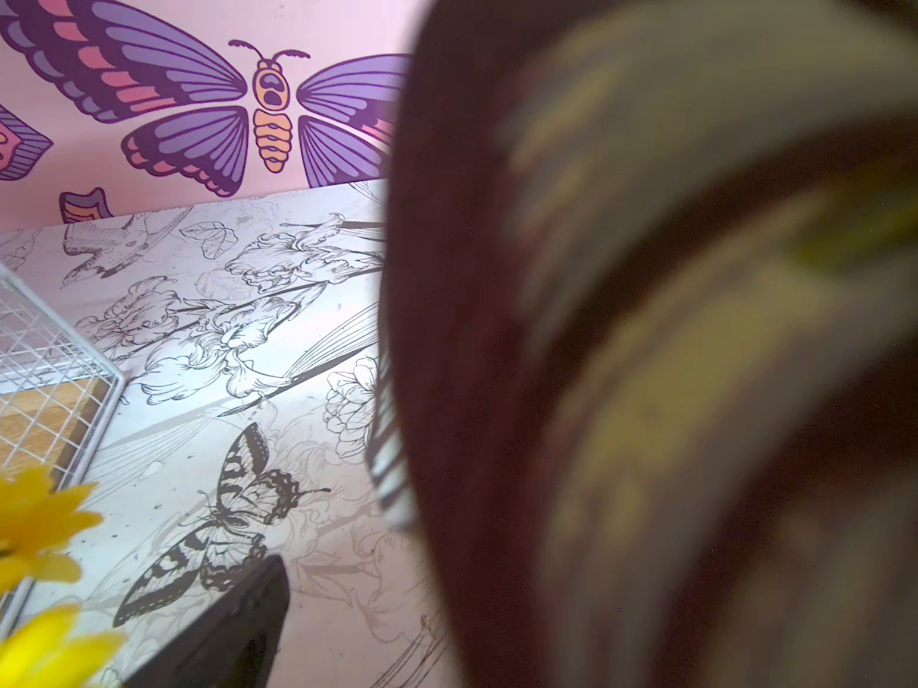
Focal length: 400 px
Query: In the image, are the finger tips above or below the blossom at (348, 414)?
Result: below
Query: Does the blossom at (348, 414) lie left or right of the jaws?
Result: left
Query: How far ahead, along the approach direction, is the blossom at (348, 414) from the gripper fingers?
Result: 12.2 centimetres
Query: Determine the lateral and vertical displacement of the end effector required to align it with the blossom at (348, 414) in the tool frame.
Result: 7.7 centimetres to the left and 4.2 centimetres down
